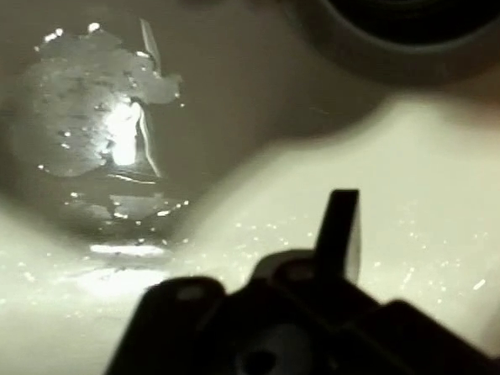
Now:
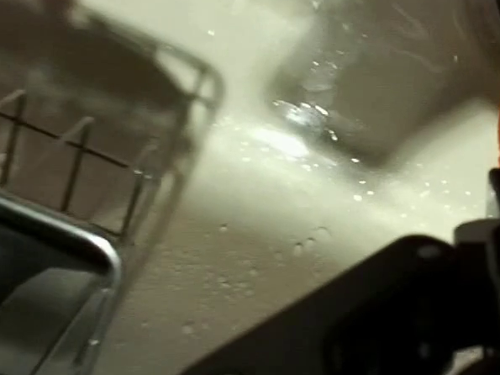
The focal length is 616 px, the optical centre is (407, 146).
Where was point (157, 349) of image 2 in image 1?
out of view
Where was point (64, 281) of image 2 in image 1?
out of view
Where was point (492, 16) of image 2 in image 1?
[315, 0]
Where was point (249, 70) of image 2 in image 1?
out of view
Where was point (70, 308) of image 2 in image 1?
out of view
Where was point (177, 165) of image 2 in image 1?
out of view
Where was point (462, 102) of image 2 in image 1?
[306, 129]
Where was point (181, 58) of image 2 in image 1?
out of view
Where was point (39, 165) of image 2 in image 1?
out of view
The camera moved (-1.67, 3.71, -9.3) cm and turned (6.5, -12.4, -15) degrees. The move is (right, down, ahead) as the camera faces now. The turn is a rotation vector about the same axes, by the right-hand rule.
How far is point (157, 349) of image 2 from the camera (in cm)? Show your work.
Same point in image 1: out of view, so can't triangulate
Estimated depth ≈ 23.1 cm
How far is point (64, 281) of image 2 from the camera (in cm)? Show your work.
Same point in image 1: out of view, so can't triangulate
Estimated depth ≈ 22.7 cm
